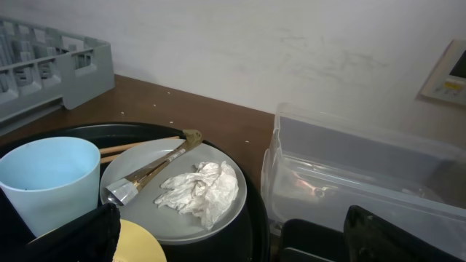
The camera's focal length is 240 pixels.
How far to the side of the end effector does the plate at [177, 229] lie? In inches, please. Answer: left: 2.5in
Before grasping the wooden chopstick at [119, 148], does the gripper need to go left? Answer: yes
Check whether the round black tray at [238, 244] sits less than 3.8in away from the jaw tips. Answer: no
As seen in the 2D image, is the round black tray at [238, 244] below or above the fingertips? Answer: below
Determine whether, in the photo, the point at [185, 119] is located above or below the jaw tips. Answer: above
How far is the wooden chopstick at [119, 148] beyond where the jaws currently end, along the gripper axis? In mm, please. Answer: 245mm
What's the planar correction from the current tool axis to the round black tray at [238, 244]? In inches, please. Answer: right: 0.3in, then down: 6.3in
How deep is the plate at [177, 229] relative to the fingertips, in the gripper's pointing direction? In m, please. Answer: 0.127m
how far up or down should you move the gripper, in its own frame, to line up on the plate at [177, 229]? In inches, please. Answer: down: 5.8in
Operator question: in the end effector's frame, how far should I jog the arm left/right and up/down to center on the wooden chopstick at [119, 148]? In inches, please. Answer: left: 6.9in, then down: 4.2in
